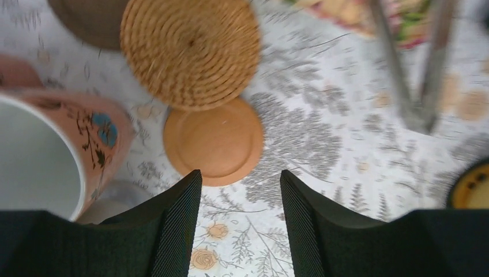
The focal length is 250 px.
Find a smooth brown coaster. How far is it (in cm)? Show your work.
Pixel: (213, 141)
Edges: (166, 153), (263, 135)
Size in pixels = sqrt((263 - 166)^2 + (153 - 135)^2) = 99 px
Real size: about 9.0 cm
Distance from the camera = focal length * real size / size in pixels = 250 * 9.0 / 99 = 22.7 cm
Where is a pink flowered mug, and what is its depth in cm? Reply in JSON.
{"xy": [34, 156], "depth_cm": 16.9}
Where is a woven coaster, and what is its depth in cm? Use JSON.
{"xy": [190, 52], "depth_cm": 19.7}
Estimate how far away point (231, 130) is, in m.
0.223
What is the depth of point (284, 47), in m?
0.210
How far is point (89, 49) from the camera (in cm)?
20.2
